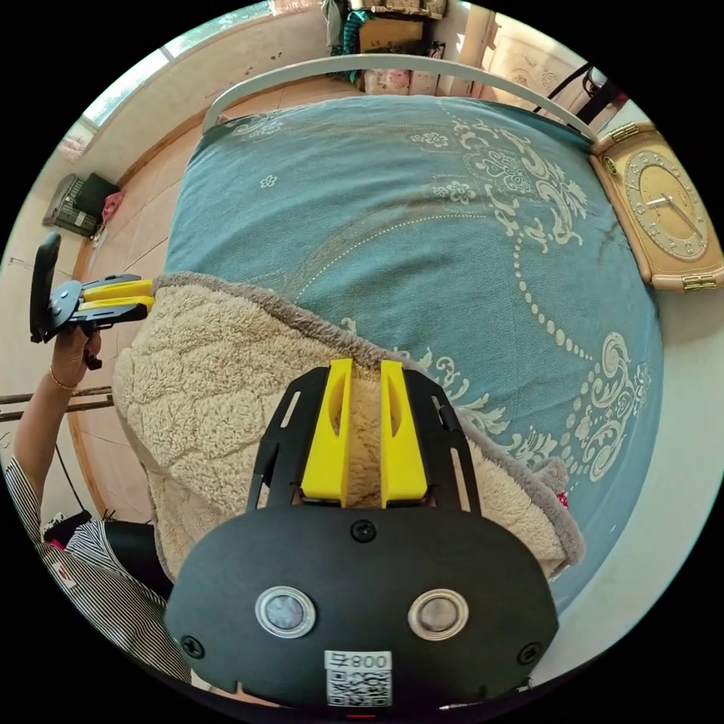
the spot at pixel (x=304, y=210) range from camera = 0.193m
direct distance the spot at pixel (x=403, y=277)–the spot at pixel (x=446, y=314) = 0.057m
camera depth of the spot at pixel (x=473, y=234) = 0.189m
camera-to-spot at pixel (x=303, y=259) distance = 0.198m
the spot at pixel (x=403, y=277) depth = 0.197m
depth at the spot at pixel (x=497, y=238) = 0.187m
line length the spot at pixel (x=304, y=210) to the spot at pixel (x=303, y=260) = 0.066m
